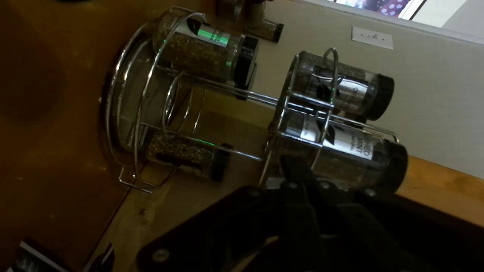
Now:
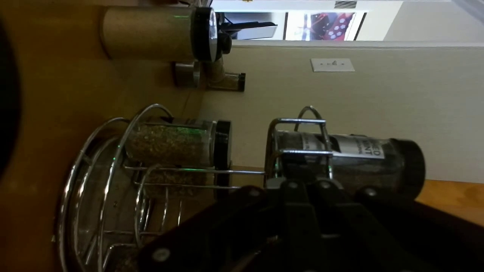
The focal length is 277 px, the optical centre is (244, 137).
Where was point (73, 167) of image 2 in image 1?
[123, 50]
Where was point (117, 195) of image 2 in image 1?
[150, 89]
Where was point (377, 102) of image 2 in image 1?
[404, 84]
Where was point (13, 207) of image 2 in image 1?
[79, 62]
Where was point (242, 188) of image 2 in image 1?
on the gripper
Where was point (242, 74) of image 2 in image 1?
[280, 25]
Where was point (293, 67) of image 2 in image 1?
[333, 31]
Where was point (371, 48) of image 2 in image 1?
[418, 31]
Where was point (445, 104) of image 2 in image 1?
[471, 102]
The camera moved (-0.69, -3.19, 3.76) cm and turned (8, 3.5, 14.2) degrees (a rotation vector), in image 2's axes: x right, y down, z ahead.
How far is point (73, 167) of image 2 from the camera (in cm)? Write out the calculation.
In image 1: (123, 50)
Lens distortion: small
Without the rotation = (123, 50) rotated by (-8, -3.5, -14.2) degrees = (93, 123)
Parallax in y = 123 - 167 = -44 px
Pixels from centre = 123 - 137 = -14 px
Depth = (focal length × move down - pixels from centre × move ahead) / parallax = (277 × (-3.19) - (-14) × 3.76) / (-44) = (-883.63 - (-52.64)) / (-44) = -830.99 / (-44) = 18.9 cm
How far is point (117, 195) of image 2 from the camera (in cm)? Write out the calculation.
In image 1: (150, 89)
Lens distortion: small
Without the rotation = (150, 89) rotated by (-8, -3.5, -14.2) degrees = (127, 154)
Parallax in y = 154 - 195 = -41 px
Pixels from centre = 154 - 137 = 17 px
Depth = (focal length × move down - pixels from centre × move ahead) / parallax = (277 × (-3.19) - 17 × 3.76) / (-41) = (-883.63 - 63.92) / (-41) = -947.55 / (-41) = 23.1 cm
